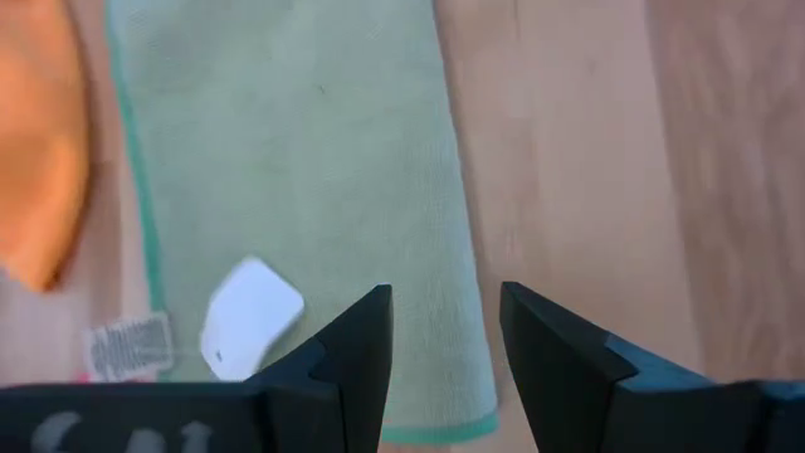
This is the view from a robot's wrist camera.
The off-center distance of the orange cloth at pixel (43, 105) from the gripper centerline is 20.4 centimetres to the left.
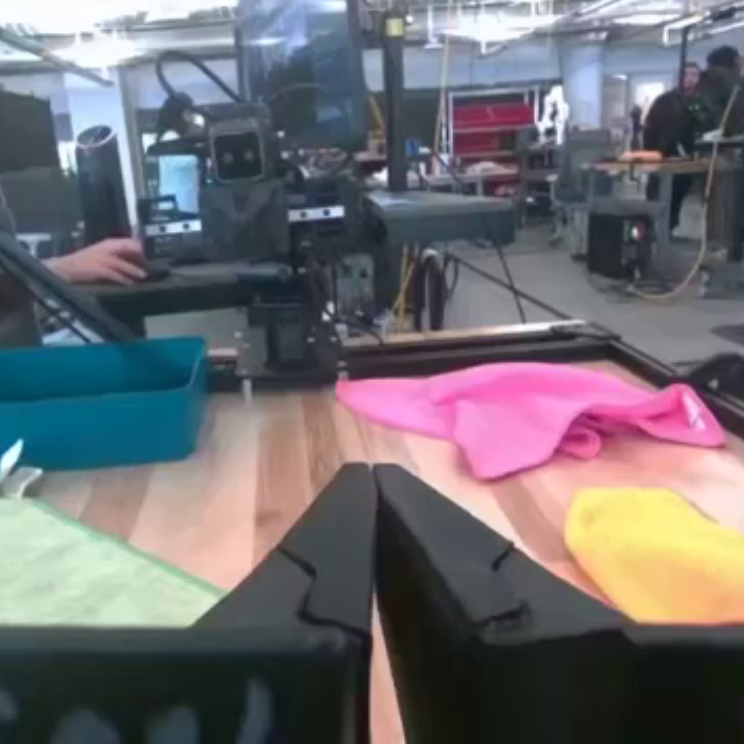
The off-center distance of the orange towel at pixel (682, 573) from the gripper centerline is 18.0 centimetres to the right.
